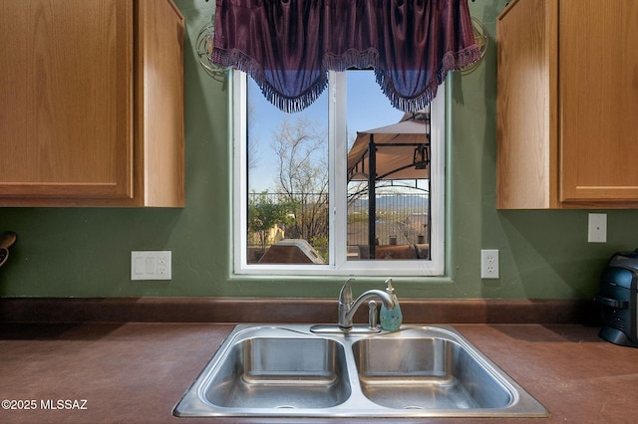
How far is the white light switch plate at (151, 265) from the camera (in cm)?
155.2
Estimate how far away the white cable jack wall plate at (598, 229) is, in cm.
154.2
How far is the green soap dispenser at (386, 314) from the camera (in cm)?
141.3
